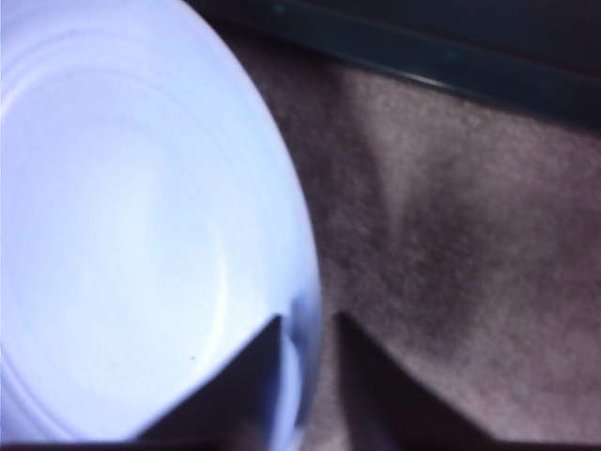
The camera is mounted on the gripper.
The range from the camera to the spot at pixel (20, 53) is 137 mm.
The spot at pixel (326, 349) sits 132 mm from the camera.
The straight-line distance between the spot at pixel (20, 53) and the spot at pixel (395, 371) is 149 mm.
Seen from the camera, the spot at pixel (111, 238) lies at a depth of 139 mm.
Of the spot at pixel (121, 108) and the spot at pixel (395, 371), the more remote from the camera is the spot at pixel (121, 108).
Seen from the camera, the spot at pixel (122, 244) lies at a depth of 138 mm.
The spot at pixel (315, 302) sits 120 mm from the camera.
